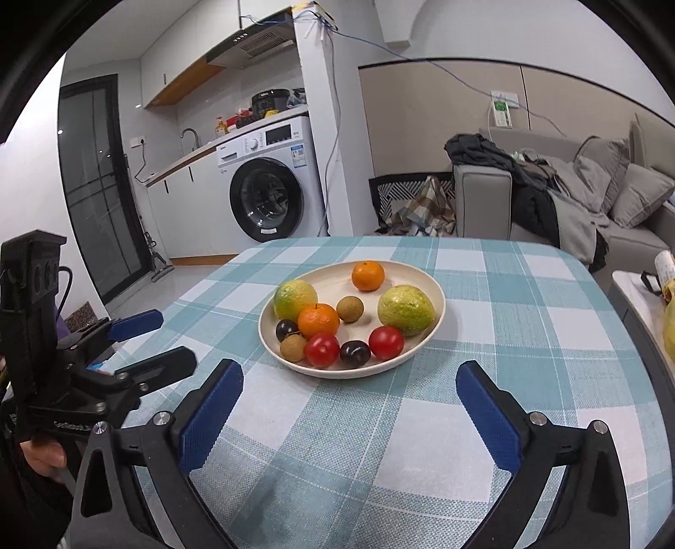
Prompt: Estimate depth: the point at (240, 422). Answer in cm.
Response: around 19.0 centimeters

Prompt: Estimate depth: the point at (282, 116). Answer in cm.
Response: around 110.0 centimeters

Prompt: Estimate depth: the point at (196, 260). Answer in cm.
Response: around 212.1 centimeters

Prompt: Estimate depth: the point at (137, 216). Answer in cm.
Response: around 195.1 centimeters

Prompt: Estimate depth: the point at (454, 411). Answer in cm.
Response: around 17.7 centimeters

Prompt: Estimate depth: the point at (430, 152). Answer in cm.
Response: around 160.4 centimeters

